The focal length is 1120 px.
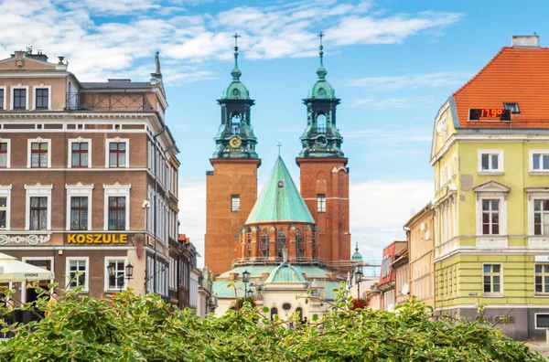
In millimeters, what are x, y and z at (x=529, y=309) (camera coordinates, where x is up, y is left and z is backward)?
(-5921, -11737, -51781)

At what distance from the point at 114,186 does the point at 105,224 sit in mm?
1940

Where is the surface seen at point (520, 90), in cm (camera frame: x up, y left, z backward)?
(443, -1209, -5531)

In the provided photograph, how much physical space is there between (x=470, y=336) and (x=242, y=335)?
6.22 feet

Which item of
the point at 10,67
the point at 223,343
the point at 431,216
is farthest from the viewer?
the point at 431,216

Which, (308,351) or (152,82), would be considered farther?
(152,82)

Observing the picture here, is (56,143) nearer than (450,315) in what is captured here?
No

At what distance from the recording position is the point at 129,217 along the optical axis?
5394cm

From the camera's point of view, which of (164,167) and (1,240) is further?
(164,167)

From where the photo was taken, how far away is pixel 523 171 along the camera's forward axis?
53.7m

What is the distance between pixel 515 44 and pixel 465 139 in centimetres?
756

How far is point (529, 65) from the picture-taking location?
2239 inches

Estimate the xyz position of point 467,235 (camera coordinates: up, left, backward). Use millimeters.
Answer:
(-2591, -9166, -53500)

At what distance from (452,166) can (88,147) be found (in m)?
18.2

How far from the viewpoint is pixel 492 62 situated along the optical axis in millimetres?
57000

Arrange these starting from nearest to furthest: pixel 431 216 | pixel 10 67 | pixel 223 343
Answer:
pixel 223 343
pixel 10 67
pixel 431 216

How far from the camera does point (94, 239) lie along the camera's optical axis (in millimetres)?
53500

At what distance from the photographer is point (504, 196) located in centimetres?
5356

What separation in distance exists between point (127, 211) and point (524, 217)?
19.0 metres

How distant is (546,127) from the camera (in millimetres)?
53562

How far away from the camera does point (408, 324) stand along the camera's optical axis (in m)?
9.57

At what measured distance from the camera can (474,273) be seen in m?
53.0

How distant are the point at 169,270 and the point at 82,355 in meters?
60.7
